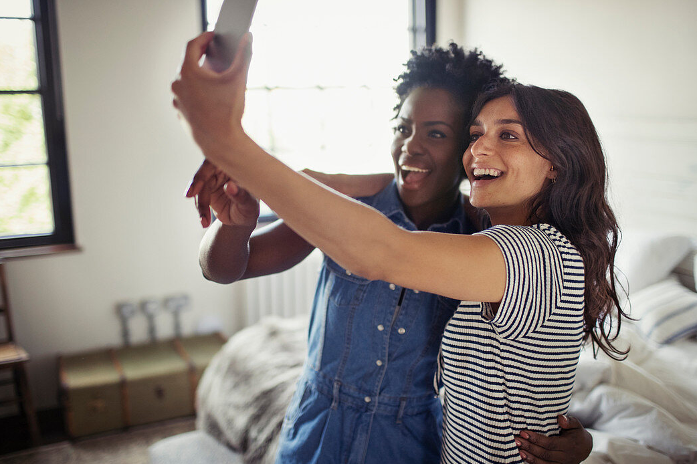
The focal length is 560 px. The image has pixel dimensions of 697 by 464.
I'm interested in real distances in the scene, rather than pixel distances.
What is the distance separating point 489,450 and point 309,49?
3.07 metres

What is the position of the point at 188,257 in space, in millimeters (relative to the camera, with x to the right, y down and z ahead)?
(-968, 151, 3383)

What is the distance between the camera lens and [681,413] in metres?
1.62

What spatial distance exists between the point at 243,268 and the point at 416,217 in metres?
0.39

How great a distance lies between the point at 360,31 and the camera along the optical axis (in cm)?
368

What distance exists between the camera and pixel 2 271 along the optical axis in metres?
2.78

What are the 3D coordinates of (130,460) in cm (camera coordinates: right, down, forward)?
(-105, 110, 269)

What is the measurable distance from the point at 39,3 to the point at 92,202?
1.05 metres

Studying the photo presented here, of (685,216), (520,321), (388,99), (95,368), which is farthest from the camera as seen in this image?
(388,99)

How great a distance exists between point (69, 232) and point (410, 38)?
2.51 meters

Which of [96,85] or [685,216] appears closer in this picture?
[685,216]

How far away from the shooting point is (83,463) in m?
2.67

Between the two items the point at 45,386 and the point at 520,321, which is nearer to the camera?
the point at 520,321

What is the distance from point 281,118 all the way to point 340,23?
73 centimetres

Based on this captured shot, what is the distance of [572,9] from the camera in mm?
2809

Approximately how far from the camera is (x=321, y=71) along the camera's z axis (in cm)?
359

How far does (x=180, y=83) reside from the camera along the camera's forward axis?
1.93 feet

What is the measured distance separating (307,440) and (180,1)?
9.28 ft

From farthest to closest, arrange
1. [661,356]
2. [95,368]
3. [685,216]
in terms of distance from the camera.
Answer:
[95,368], [685,216], [661,356]

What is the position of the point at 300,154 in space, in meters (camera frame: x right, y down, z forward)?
(-0.31, -0.50, 3.65)

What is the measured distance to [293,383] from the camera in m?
2.00

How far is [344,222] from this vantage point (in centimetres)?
64

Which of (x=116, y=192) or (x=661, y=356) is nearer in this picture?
(x=661, y=356)
